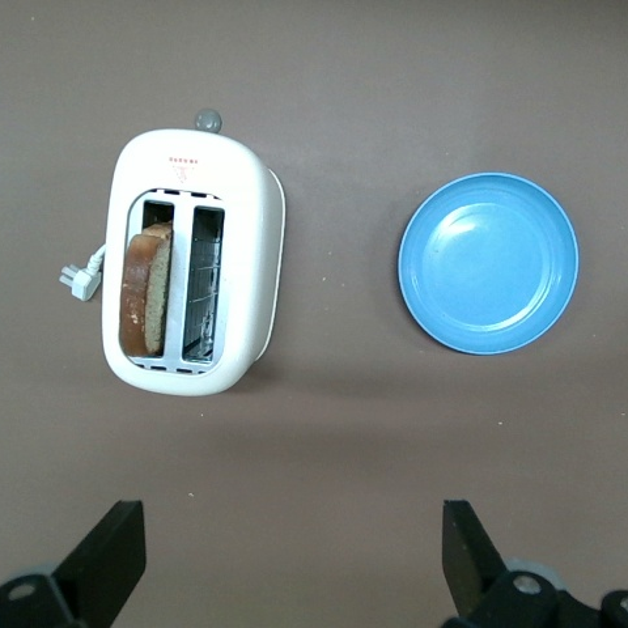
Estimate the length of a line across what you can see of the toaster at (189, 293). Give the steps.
Real size ≈ 21.4 cm
Opposite edges: (180, 393), (204, 132)
Size in the image = sqrt((204 - 180)^2 + (393 - 132)^2) = 262 px
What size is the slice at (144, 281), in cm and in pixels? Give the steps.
Real size ≈ 10.3 cm
Opposite edges: (139, 356), (149, 226)
Size in the image = sqrt((149 - 139)^2 + (356 - 226)^2) = 130 px
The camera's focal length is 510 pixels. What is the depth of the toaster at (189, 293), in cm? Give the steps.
Distance from the camera = focal length * real size / size in the image = 510 * 21.4 / 262 = 41.7 cm
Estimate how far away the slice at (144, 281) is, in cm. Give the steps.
Distance from the camera = focal length * real size / size in the image = 510 * 10.3 / 130 = 40.4 cm
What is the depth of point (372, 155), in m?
0.559
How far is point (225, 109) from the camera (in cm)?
55.2
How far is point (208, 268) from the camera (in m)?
0.466
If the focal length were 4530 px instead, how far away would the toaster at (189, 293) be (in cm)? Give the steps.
Distance from the camera = focal length * real size / size in the image = 4530 * 21.4 / 262 = 370.0 cm
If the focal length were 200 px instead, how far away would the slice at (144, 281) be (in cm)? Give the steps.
Distance from the camera = focal length * real size / size in the image = 200 * 10.3 / 130 = 15.8 cm
